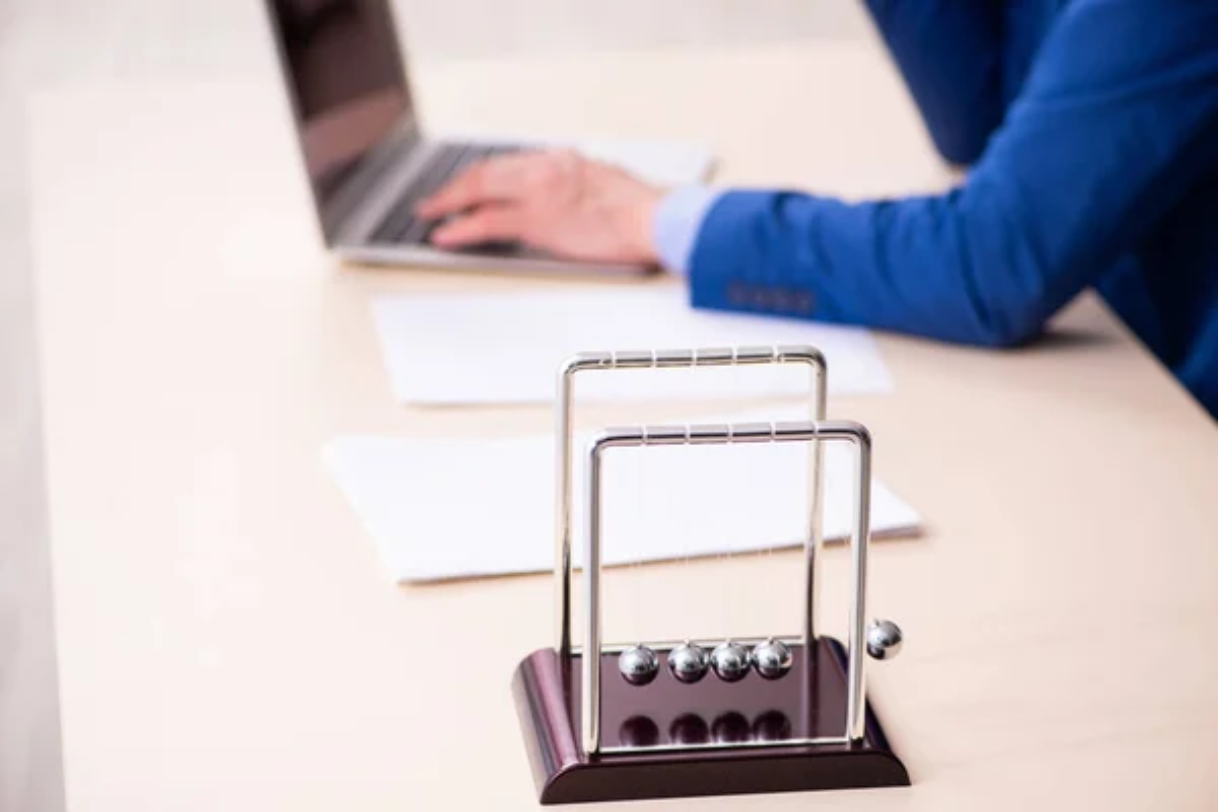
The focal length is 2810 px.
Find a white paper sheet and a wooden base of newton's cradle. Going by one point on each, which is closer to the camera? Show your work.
White paper sheet: at (642, 502), depth ≈ 164.0 cm
Wooden base of newton's cradle: at (691, 723), depth ≈ 138.2 cm
Compare the depths: 138.2 < 164.0
Answer: wooden base of newton's cradle
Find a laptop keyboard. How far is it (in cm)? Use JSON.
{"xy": [425, 187], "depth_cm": 215.2}
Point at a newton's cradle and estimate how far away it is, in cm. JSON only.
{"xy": [705, 681], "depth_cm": 141.2}
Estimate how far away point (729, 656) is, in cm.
138.5
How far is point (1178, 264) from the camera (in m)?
2.038
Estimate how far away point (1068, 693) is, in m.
1.459
